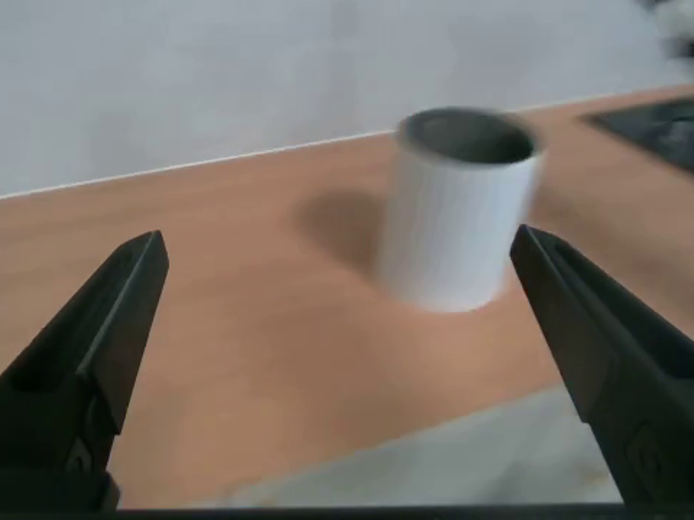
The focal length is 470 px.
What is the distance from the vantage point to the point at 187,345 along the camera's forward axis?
51.8 cm

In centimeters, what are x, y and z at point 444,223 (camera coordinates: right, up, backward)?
(9.9, 3.8, -50.0)

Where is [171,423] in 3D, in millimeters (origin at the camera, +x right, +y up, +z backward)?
(-171, -160, -445)

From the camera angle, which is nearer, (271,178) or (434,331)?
(434,331)

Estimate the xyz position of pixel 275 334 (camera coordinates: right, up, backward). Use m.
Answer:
(-0.083, -0.085, -0.539)

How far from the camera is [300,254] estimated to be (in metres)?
0.651

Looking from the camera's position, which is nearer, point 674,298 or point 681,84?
point 674,298

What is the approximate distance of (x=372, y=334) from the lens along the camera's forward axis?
1.798 feet

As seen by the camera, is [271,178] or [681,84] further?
[681,84]

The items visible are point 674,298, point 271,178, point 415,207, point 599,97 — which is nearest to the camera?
point 415,207

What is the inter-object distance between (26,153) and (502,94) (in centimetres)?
90.7

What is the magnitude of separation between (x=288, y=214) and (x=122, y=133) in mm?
314

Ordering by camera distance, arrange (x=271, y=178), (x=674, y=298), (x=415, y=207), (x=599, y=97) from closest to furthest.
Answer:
(x=415, y=207)
(x=674, y=298)
(x=271, y=178)
(x=599, y=97)

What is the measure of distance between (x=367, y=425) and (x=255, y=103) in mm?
587

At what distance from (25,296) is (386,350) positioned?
0.453 metres

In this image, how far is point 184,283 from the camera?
59.4 cm

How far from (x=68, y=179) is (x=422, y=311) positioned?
62.4cm

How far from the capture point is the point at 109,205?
724 millimetres

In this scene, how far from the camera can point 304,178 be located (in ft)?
2.638

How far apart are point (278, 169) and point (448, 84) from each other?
0.390 m

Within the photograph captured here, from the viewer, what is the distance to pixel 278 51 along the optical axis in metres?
0.773

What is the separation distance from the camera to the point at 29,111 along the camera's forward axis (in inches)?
26.64

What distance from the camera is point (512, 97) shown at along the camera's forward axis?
1.045 m
